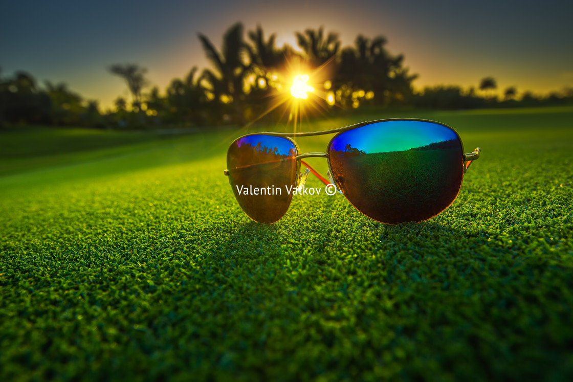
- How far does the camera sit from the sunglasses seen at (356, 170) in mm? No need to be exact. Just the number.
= 151
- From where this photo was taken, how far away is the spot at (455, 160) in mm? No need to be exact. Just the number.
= 140
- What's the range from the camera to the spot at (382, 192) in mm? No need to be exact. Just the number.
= 141
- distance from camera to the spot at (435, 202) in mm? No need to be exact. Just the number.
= 137
